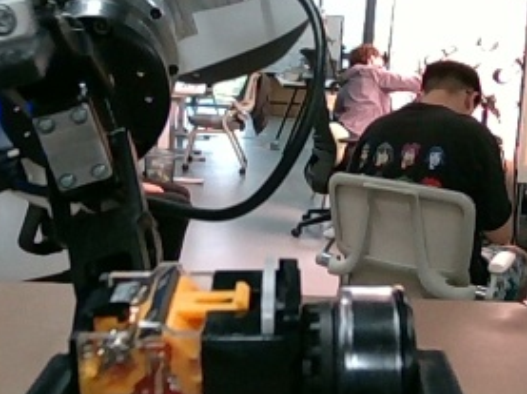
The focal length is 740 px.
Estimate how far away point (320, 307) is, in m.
0.16
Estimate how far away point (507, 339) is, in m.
1.34
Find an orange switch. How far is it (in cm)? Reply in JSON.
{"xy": [181, 377], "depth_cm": 14.5}
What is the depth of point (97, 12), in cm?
38.8
